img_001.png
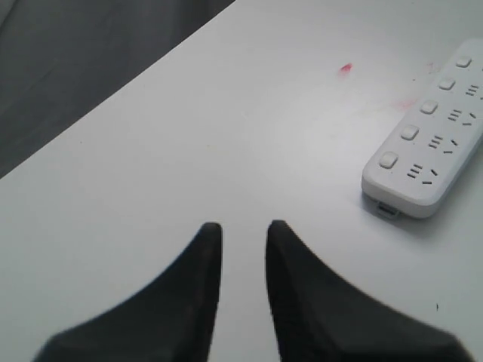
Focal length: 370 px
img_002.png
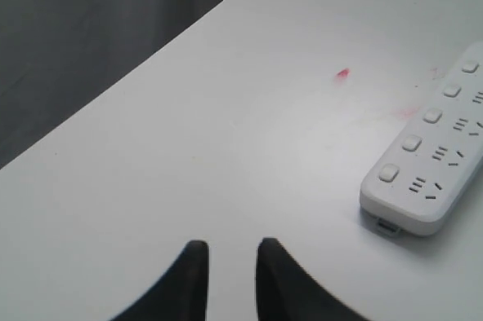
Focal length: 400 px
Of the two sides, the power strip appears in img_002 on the right.
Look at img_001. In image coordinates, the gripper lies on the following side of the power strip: left.
